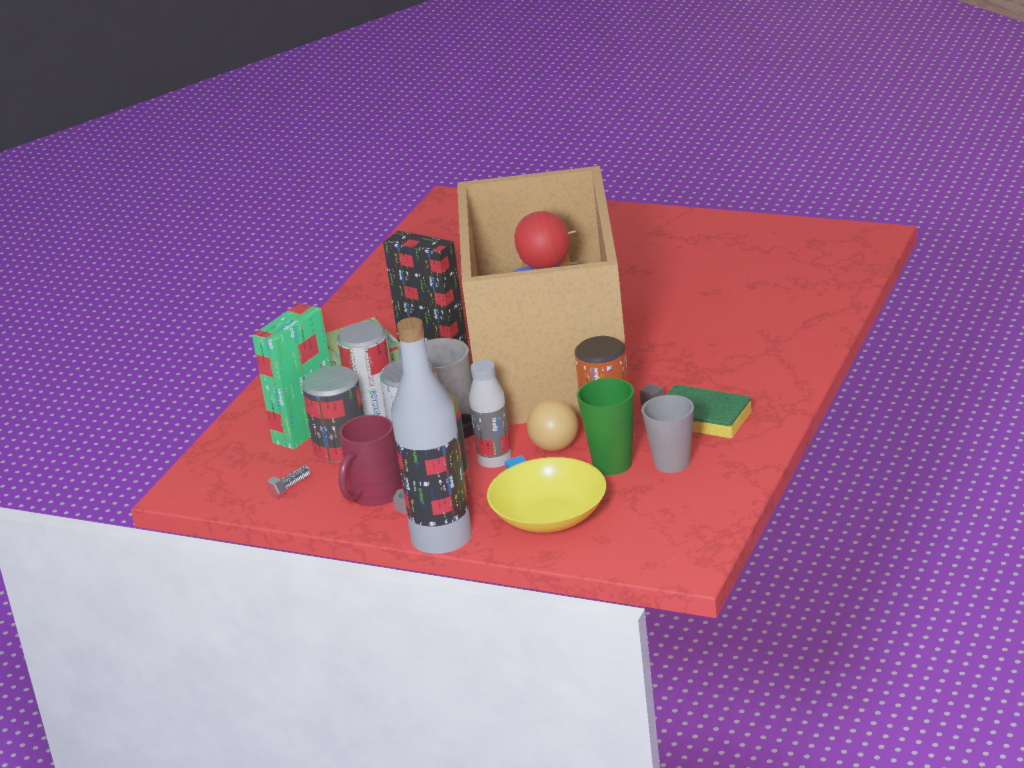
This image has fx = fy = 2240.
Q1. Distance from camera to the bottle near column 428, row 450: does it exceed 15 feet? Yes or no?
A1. No.

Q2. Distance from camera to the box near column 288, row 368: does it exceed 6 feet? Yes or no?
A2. Yes.

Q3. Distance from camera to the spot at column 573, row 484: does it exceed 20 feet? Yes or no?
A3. No.

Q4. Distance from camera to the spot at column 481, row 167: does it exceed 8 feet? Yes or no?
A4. Yes.

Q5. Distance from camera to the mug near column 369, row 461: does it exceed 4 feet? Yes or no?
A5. Yes.

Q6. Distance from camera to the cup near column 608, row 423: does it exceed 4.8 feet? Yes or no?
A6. Yes.

